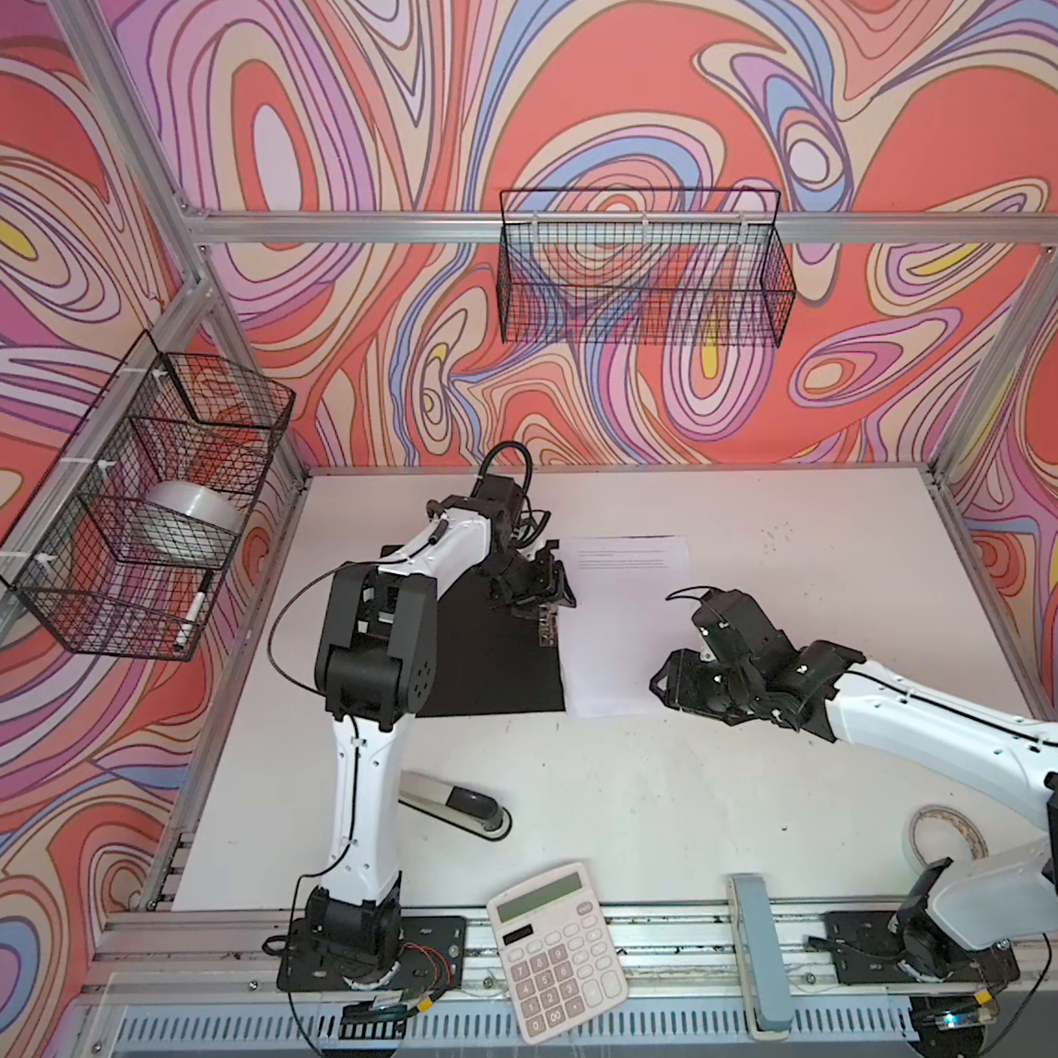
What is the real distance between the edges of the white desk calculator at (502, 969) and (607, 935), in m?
0.117
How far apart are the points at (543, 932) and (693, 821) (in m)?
0.225
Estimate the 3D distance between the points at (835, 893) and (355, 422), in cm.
102.2
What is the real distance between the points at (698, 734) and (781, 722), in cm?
31.4
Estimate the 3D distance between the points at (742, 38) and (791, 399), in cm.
55.0
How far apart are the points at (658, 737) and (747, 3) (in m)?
0.898
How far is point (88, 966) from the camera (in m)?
0.735
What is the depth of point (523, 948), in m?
0.730
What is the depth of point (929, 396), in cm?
118.3
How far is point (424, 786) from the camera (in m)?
0.837
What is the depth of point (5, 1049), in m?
0.632
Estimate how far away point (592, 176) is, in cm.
90.1
